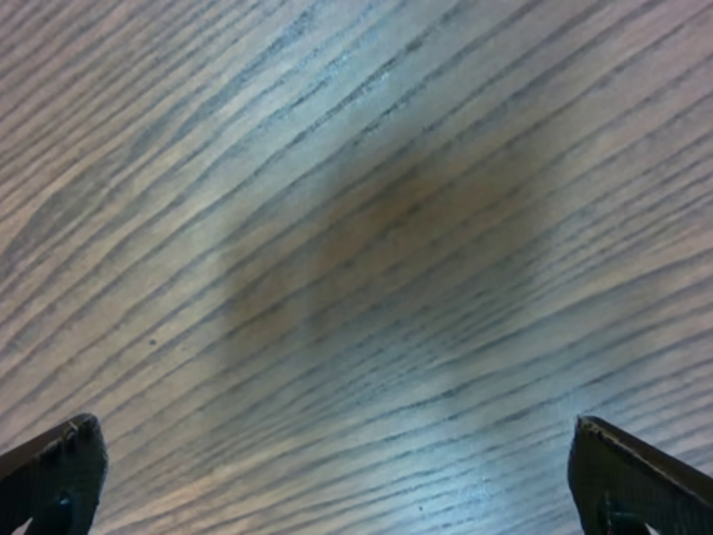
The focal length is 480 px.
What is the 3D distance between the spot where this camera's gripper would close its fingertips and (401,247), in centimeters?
7.9

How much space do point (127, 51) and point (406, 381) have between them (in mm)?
144

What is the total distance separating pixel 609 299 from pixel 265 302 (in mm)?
114

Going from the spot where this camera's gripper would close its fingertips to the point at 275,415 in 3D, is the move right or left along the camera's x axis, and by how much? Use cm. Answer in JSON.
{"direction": "left", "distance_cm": 2.6}

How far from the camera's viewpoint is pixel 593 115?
146 millimetres

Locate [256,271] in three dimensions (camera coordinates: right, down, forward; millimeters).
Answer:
(-35, 1, 165)

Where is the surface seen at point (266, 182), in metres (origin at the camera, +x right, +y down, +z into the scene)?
(-0.030, -0.028, 0.157)

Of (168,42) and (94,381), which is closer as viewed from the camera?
(168,42)

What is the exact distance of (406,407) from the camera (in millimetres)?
173

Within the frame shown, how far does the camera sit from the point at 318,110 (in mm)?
151

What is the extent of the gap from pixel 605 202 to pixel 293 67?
0.105 metres

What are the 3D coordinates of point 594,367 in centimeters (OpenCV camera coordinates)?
(8.0, 3.4, 16.4)

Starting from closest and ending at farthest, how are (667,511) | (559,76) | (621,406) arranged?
(667,511), (559,76), (621,406)

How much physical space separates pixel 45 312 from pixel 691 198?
0.223m

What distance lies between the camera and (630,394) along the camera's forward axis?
0.166 metres

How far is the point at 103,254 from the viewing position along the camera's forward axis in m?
0.167

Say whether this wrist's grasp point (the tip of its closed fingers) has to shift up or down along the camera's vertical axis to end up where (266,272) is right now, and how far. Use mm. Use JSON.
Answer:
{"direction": "up", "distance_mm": 33}

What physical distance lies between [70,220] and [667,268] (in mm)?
200

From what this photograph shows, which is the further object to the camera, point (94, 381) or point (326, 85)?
point (94, 381)

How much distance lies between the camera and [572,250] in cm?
15.5

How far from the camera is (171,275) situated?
167 mm

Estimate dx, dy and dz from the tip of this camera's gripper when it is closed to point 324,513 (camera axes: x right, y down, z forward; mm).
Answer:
(-8, 61, 92)

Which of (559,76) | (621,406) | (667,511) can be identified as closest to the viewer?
(667,511)

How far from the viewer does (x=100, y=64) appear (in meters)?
0.151

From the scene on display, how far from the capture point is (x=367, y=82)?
14.8 centimetres

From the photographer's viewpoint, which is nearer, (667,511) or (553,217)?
(667,511)

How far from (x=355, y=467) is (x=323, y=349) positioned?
0.159 ft
